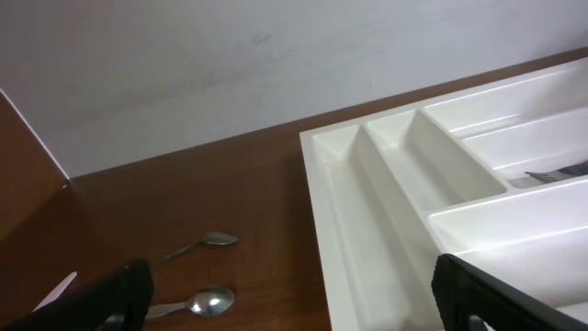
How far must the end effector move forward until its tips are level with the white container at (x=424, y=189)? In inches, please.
9.4 inches
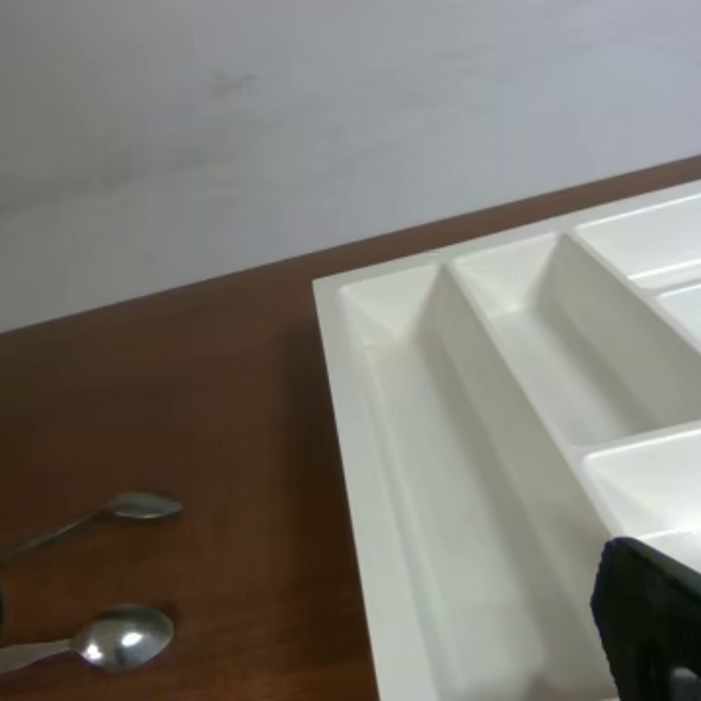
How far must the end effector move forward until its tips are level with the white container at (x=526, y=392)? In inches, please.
7.4 inches
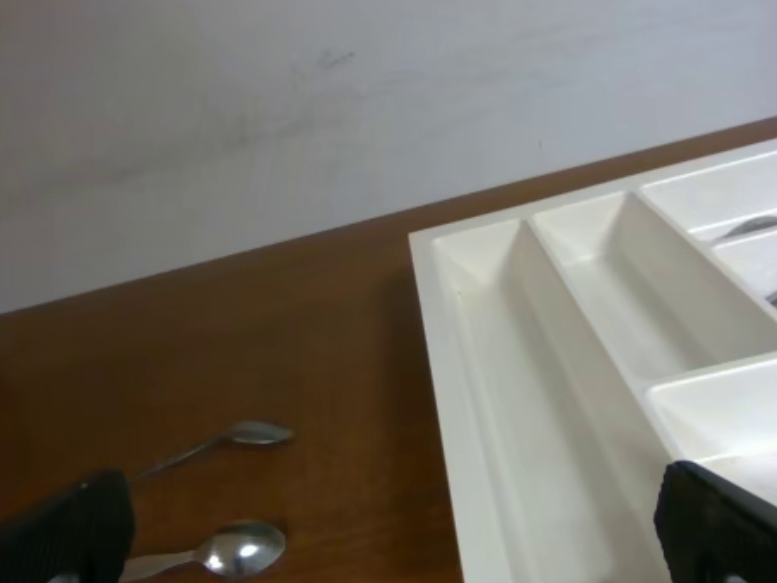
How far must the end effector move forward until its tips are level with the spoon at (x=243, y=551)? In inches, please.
5.0 inches
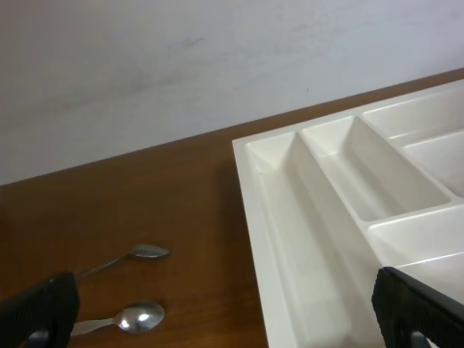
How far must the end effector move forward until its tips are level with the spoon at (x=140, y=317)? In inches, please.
4.9 inches
